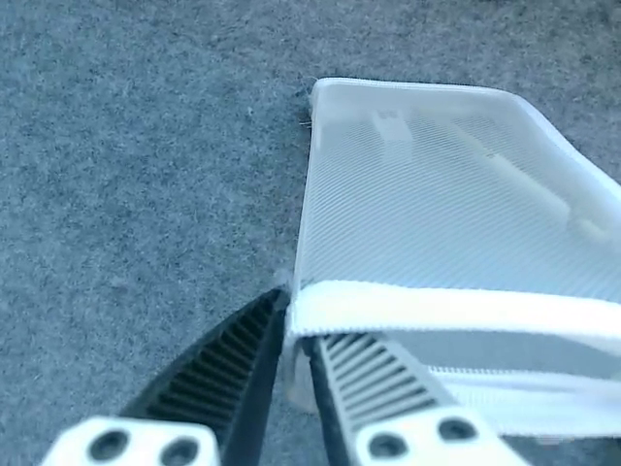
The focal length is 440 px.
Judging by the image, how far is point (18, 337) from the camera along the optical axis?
0.883 feet

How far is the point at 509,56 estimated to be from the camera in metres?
0.281

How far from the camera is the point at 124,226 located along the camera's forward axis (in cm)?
27.5

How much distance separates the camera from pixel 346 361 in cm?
10.1

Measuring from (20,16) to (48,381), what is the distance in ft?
0.819

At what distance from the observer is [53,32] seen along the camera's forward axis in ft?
0.993

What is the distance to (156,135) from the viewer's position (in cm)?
28.4

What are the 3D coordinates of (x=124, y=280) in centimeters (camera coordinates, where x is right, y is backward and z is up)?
(-11.2, -26.9, -3.0)

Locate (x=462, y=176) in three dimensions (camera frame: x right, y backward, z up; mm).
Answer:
(94, -269, 33)

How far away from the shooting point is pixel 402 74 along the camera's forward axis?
0.282 meters

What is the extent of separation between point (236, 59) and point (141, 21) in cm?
7.3

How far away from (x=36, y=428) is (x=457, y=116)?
0.320m

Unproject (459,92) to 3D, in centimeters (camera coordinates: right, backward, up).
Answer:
(9.5, -27.6, 8.6)

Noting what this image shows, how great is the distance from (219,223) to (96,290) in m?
0.085

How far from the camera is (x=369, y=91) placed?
27.7 centimetres

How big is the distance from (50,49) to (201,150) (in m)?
0.132

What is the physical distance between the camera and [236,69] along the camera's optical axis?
28.8 centimetres

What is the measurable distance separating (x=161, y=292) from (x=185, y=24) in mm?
179
